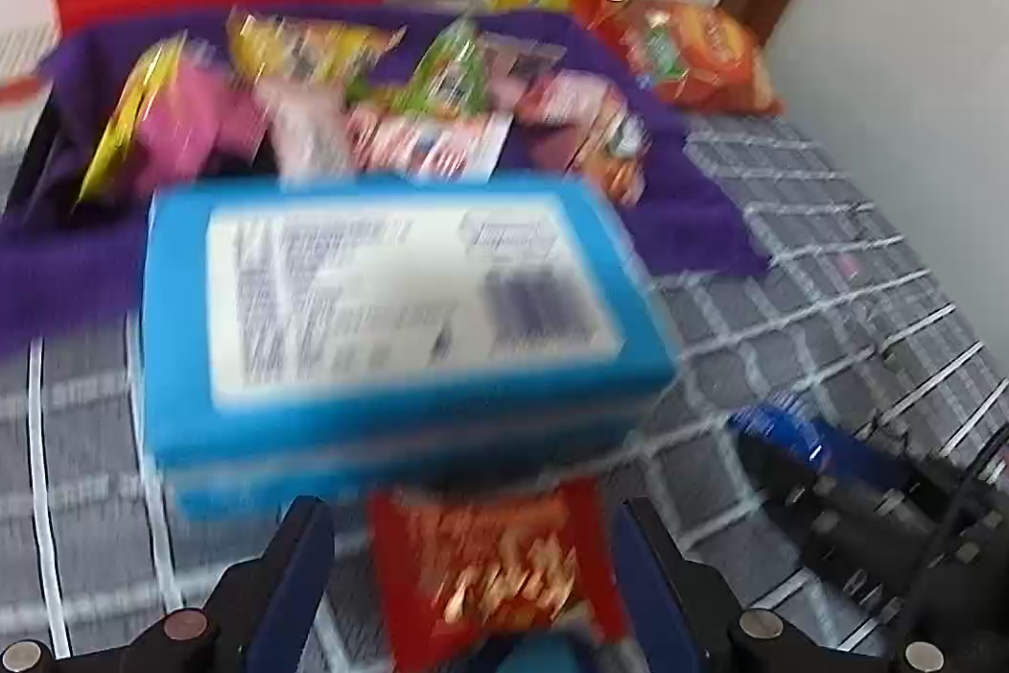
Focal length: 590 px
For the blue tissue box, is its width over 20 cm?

No

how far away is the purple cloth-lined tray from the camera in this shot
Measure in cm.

16.6 cm

